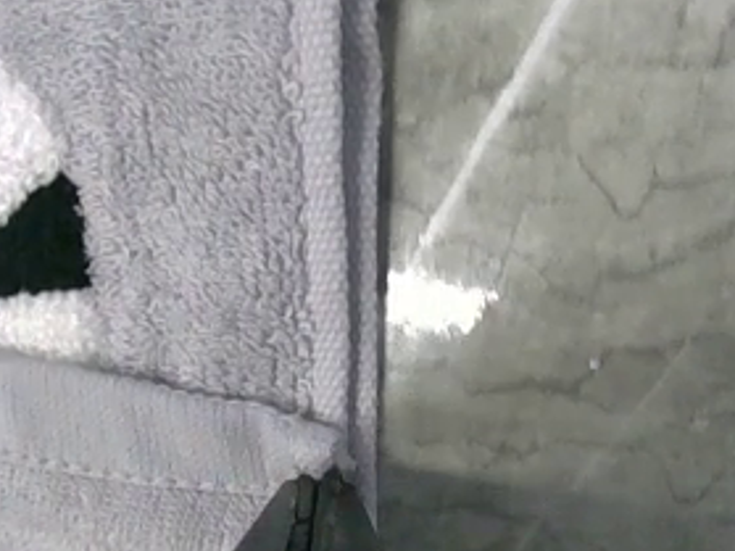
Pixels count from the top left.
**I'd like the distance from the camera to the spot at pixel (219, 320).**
around 15.1 centimetres

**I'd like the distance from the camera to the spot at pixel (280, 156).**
around 14.1 centimetres

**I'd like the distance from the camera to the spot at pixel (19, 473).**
around 17.4 centimetres

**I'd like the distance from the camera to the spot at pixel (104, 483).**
around 16.7 centimetres

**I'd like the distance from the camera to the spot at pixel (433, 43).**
around 13.0 centimetres

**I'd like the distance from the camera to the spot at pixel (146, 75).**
around 14.6 centimetres

